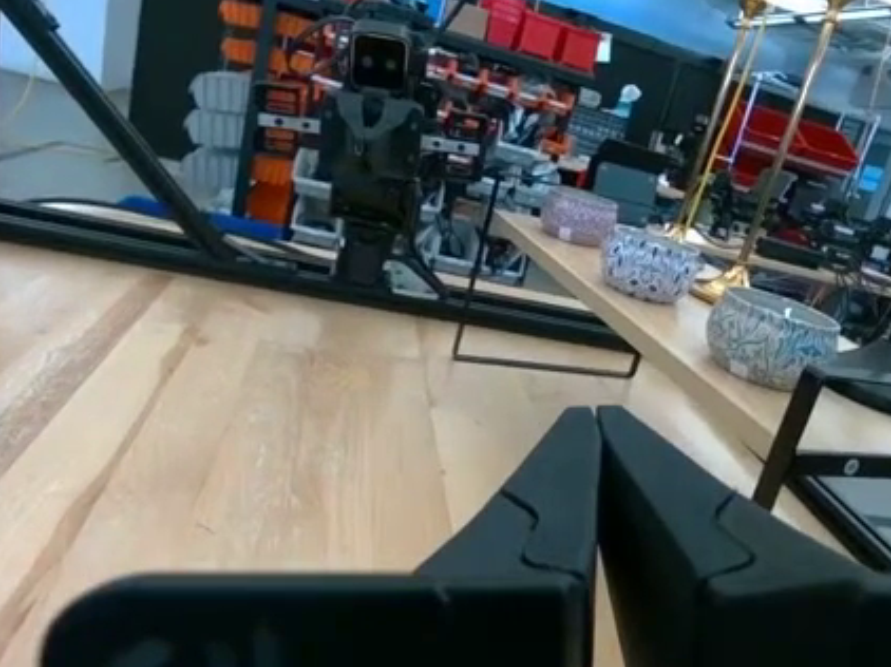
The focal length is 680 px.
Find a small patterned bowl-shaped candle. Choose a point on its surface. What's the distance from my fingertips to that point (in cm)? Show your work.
Where the fingertips would meet: pixel (590, 432), depth: about 10.9 cm
Small patterned bowl-shaped candle: pixel (771, 334), depth: about 31.4 cm
Ahead = object depth - fingertip depth = 31.4 - 10.9 = 20.5 cm
Right of the fingertips: about 10.4 cm
Down from the fingertips: about -1.0 cm
Straight-line distance = sqrt(ahead^2 + right^2 + down^2) = sqrt(20.5^2 + 10.4^2 + (-1.0)^2) = 23.0 cm
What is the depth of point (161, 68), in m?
3.417
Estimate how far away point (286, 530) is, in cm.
36.4
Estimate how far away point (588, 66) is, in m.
2.245
